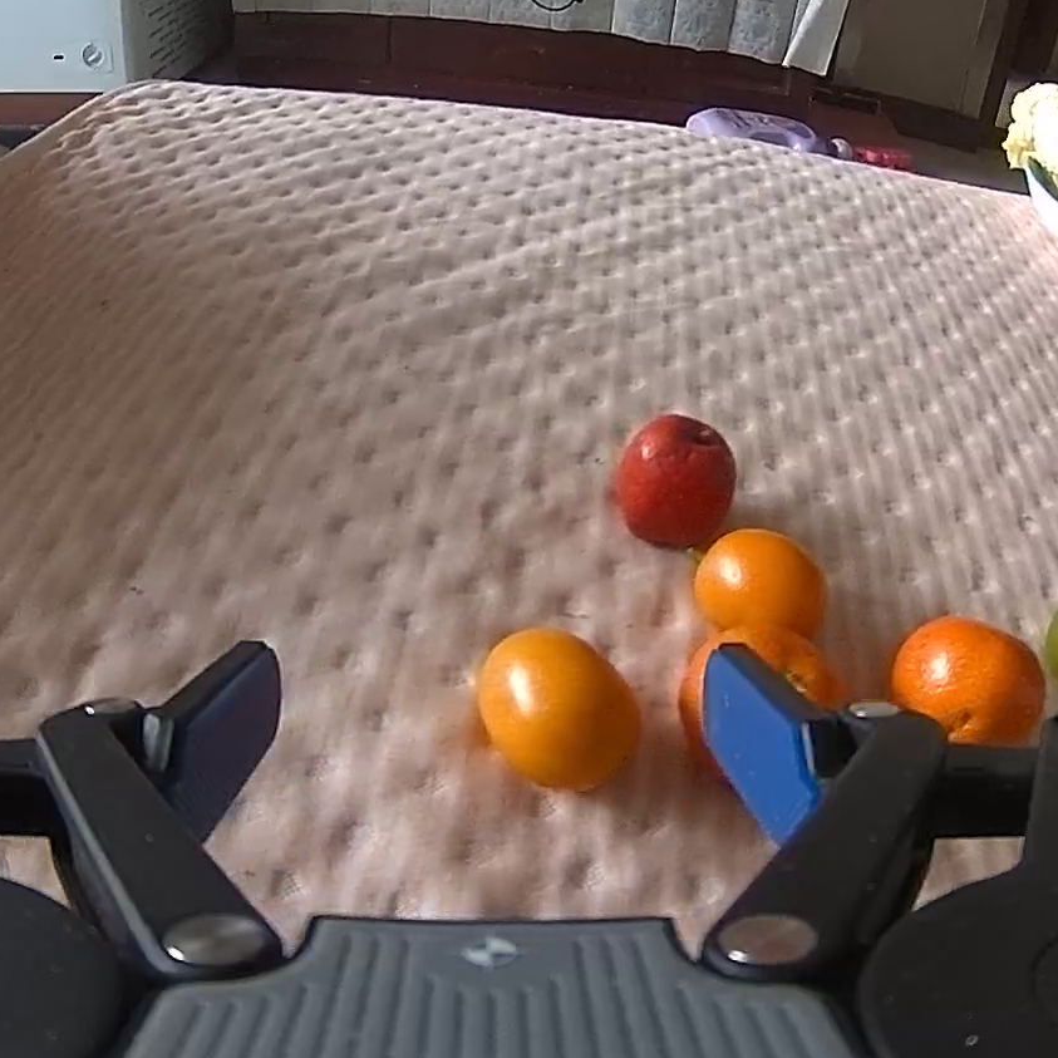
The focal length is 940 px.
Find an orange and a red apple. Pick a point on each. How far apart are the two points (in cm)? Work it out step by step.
Orange: pixel (973, 677), depth ≈ 19.0 cm
Red apple: pixel (673, 478), depth ≈ 24.7 cm
Offset in the image plane ≈ 7.6 cm
Depth offset = 24.7 − 19.0 = 5.7 cm
Total distance = √(offset in the image plane² + depth offset²) = √(7.6² + 5.7²) = 9.5 cm
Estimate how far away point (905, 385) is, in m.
0.337
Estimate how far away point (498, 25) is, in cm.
165.3
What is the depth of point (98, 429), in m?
0.278
